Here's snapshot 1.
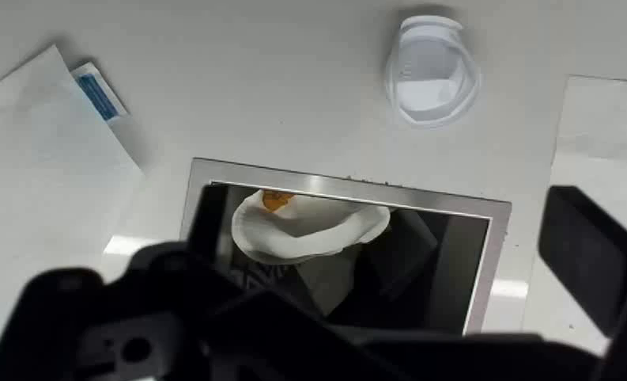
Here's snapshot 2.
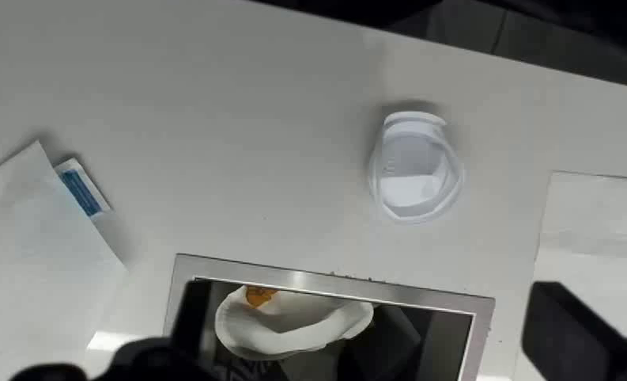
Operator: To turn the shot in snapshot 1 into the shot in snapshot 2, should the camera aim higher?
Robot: yes
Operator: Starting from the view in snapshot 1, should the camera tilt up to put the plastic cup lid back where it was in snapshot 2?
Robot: yes
